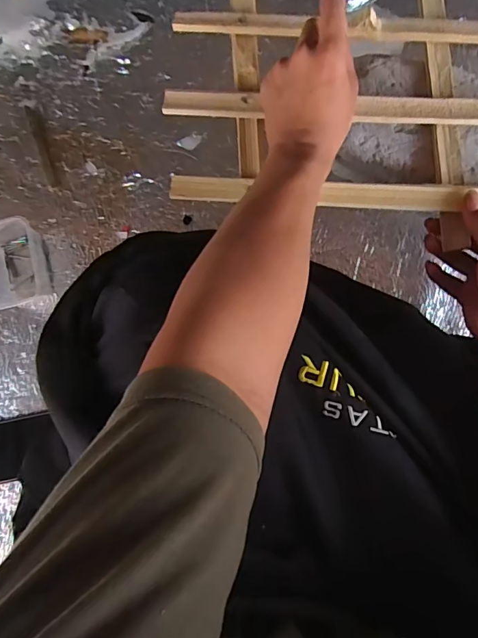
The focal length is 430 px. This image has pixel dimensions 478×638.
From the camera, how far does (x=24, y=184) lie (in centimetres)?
56.6

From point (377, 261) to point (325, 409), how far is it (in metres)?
0.237

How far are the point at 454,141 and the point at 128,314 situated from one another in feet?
1.093

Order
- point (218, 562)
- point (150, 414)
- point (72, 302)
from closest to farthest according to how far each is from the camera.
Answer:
point (218, 562), point (150, 414), point (72, 302)

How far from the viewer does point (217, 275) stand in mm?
257

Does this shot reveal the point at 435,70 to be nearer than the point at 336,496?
No

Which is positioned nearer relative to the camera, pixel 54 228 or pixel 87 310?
pixel 87 310

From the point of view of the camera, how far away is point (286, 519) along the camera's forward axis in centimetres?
33.4

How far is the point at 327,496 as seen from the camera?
0.333 metres

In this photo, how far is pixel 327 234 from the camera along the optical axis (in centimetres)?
51.9

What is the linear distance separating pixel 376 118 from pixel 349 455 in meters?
0.305

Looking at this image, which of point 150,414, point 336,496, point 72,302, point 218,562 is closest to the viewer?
point 218,562

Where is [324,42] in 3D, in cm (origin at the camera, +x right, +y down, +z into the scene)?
(6.7, -21.7, 33.3)

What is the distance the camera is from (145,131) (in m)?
0.546

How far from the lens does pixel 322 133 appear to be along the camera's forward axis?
1.191 ft

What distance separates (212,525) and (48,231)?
0.499 meters

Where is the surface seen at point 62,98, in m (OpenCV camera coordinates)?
(-0.235, -0.293, 0.565)

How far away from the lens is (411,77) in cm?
40.8

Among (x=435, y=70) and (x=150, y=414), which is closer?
(x=150, y=414)

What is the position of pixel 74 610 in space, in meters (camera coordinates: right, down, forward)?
(-0.052, 0.092, 0.135)

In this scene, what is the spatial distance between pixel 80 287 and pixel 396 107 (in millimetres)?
334

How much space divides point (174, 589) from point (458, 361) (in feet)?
1.173

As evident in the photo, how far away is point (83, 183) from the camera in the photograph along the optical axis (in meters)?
0.559
